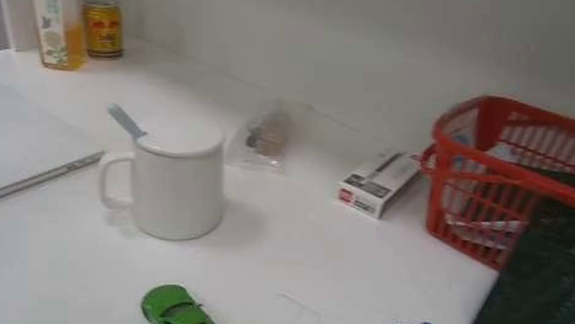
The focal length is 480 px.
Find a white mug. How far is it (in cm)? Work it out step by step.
Location: (175, 201)
Edges: (161, 128), (161, 237)
Apparent size = 237 − 128 = 109 px
Real size ≈ 10.2 cm
Distance from the camera = focal length × real size / apparent size = 480 × 10.2 / 109 = 44.9 cm
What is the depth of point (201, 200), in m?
0.45
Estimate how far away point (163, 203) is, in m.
0.44
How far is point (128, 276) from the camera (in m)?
0.42
